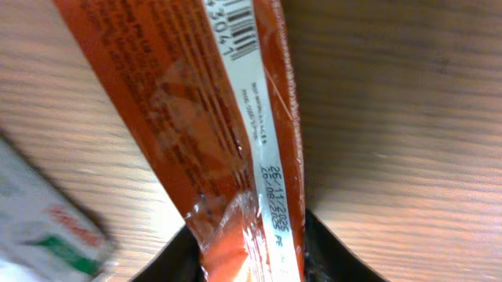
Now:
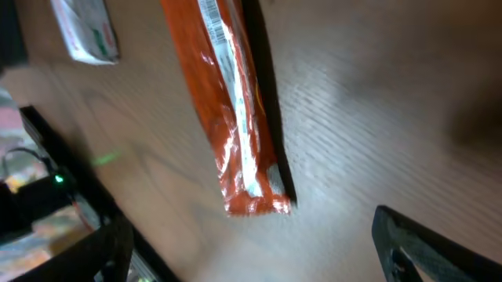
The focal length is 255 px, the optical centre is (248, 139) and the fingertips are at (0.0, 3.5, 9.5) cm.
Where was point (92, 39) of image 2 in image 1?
[52, 263]
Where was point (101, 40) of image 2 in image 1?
[72, 250]
